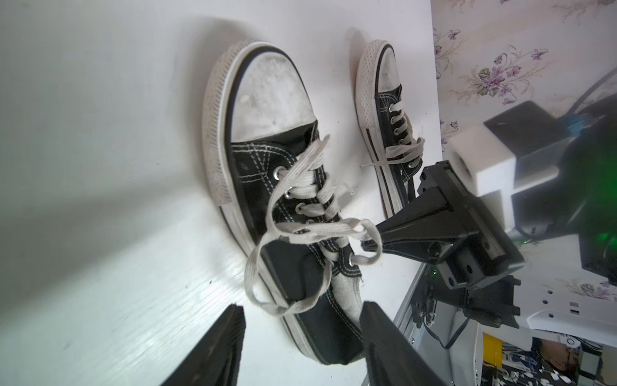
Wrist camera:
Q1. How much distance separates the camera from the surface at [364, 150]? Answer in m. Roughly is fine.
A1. It's about 0.29 metres away.

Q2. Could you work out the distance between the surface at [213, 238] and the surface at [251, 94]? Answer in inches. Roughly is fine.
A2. Just about 4 inches.

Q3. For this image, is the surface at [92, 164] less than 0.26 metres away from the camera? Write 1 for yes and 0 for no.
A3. 1

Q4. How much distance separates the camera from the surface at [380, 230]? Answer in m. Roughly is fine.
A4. I'd say 0.20 metres.

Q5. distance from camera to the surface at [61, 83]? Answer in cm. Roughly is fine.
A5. 10 centimetres from the camera.

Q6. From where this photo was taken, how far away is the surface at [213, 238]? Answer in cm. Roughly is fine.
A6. It's roughly 15 centimetres from the lens.

